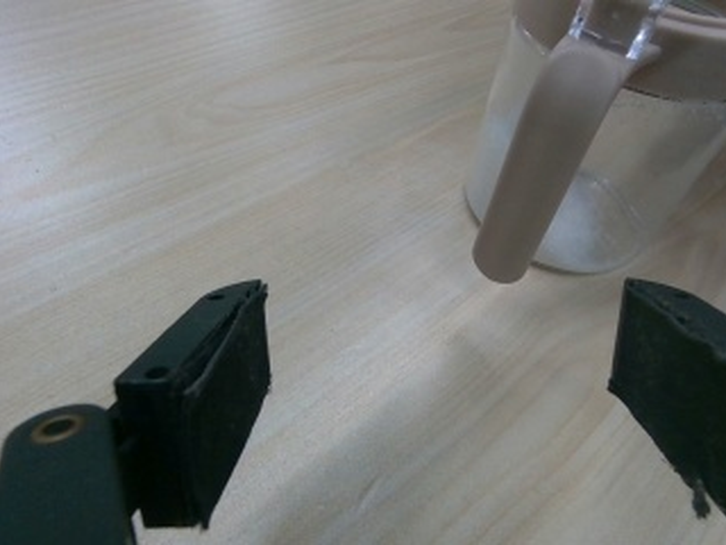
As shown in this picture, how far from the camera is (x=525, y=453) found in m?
0.139

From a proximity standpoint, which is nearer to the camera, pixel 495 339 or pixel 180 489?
pixel 180 489

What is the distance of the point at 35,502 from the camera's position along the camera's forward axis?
0.053 metres

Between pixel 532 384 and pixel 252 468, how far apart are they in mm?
87

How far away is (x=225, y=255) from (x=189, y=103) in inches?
3.86

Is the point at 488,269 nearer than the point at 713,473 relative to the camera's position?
No

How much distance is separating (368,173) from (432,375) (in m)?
0.098

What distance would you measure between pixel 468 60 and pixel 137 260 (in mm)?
215

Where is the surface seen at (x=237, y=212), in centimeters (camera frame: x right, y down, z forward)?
(-4.8, -2.3, 19.4)

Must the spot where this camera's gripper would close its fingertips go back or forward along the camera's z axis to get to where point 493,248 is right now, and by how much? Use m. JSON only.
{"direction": "forward", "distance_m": 0.029}

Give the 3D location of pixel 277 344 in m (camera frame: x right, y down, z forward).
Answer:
(-0.026, 0.023, 0.158)

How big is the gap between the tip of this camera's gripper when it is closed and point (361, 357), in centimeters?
5.2

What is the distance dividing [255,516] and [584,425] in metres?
0.097

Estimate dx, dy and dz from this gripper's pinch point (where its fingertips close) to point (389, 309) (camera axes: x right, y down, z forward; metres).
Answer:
(-0.010, 0.005, 0.056)

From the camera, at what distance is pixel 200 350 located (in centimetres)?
7.4

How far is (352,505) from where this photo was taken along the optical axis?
0.128m

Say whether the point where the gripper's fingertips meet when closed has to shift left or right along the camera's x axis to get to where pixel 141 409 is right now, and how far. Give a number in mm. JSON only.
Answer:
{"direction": "left", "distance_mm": 47}

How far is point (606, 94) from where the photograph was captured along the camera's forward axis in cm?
10.5

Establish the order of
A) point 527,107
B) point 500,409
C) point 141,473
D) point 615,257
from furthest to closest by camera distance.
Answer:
point 615,257 > point 500,409 > point 527,107 > point 141,473

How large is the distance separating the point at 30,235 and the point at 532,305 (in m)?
0.179

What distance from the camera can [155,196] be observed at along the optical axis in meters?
0.197

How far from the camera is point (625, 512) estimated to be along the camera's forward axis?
12.9 cm

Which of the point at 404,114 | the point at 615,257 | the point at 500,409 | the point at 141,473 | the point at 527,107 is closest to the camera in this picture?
the point at 141,473

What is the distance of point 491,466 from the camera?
136mm

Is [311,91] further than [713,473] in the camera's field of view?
Yes

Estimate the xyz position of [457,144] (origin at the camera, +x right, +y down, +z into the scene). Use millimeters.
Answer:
(45, -61, 231)

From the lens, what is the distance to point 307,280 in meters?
0.175
